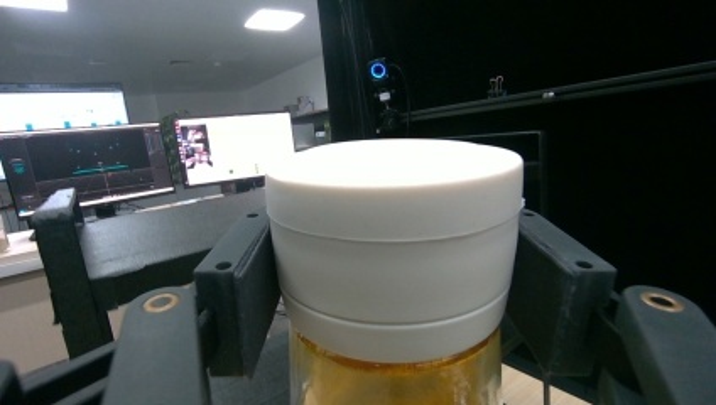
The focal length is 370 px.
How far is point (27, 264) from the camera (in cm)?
110.4
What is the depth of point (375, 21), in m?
1.255
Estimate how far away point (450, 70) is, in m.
1.117
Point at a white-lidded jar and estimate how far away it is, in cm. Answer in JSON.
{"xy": [394, 210], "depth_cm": 5.9}
